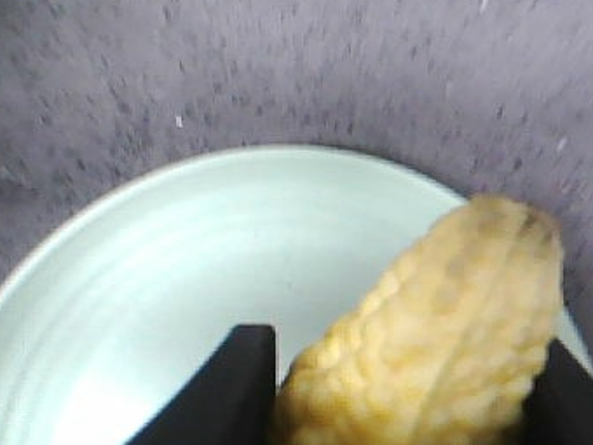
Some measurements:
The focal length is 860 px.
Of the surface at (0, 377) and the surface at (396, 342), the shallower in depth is the surface at (396, 342).
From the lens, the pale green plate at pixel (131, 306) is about 28 cm away.
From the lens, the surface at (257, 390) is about 10 cm away.
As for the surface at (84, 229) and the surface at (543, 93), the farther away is the surface at (543, 93).
